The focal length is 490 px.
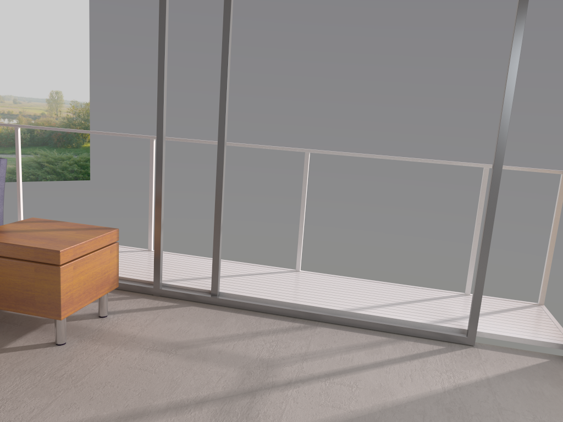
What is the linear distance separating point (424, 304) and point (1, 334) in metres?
2.71

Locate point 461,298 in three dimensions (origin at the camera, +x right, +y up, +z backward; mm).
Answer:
(1354, -660, -3668)

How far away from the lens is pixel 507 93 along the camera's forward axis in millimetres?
2751

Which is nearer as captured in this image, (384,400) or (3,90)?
(384,400)

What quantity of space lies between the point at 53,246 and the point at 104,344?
0.62 metres

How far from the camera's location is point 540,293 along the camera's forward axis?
363 cm

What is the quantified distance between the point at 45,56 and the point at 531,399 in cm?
2317

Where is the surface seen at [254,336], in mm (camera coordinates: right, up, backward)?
(-166, -765, -2970)

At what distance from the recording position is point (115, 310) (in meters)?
3.21

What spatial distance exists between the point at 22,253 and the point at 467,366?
253 centimetres

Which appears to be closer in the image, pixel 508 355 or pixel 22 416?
pixel 22 416

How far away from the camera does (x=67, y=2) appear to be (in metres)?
21.2

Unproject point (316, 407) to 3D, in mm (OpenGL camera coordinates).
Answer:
(166, -923, -2284)

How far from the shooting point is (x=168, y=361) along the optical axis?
2.60 meters

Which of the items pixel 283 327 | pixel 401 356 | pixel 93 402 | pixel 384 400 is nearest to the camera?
pixel 93 402

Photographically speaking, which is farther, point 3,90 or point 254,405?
point 3,90

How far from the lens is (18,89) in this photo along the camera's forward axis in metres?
20.7

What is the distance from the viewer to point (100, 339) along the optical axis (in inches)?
110

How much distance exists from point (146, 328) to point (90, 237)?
2.13 ft

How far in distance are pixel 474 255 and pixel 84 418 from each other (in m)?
2.86

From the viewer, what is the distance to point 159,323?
3051mm

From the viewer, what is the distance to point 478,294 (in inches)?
117

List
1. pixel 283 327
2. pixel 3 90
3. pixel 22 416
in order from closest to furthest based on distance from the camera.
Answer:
pixel 22 416 < pixel 283 327 < pixel 3 90
